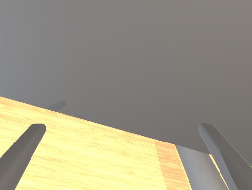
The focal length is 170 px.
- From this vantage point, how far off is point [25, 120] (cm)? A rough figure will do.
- 56 cm.
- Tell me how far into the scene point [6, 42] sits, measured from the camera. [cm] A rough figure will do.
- 17 cm.
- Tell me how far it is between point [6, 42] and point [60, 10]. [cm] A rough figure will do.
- 7 cm.
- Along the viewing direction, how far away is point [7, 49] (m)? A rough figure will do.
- 0.18 m.
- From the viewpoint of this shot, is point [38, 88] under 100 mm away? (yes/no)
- No.
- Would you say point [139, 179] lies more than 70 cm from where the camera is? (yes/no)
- No.
